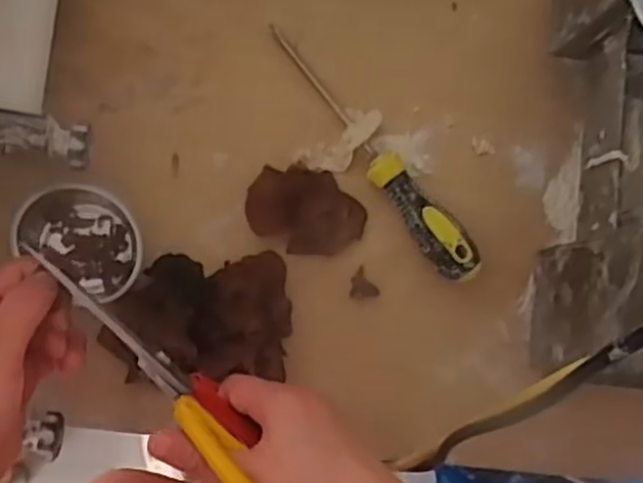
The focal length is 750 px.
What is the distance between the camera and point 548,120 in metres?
0.568

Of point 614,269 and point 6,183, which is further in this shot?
point 6,183

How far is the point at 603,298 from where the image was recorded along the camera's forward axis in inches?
17.04

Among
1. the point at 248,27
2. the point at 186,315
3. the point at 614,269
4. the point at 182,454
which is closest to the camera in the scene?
the point at 182,454

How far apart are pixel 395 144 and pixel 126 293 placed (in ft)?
0.715

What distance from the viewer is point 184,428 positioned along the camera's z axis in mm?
351

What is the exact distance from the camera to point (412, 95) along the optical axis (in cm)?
55.3

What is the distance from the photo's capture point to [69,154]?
0.458m

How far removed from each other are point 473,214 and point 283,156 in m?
0.145

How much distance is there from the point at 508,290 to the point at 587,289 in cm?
9.7

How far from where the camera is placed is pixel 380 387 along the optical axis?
0.527 m

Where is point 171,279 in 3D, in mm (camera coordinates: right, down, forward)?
(-103, 26, 503)

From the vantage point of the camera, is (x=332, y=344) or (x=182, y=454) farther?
(x=332, y=344)

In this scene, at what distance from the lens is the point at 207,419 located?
35.7 centimetres

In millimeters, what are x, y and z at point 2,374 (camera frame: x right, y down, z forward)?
(-145, 60, 329)

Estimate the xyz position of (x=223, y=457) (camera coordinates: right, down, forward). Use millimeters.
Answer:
(-46, 102, 343)

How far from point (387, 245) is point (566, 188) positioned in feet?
0.462

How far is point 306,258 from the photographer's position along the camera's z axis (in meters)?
0.533

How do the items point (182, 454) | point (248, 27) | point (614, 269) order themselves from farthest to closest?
point (248, 27)
point (614, 269)
point (182, 454)

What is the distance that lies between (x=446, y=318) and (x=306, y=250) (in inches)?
4.37

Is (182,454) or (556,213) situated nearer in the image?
(182,454)

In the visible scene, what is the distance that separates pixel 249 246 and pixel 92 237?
0.359ft

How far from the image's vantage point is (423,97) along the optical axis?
1.818ft
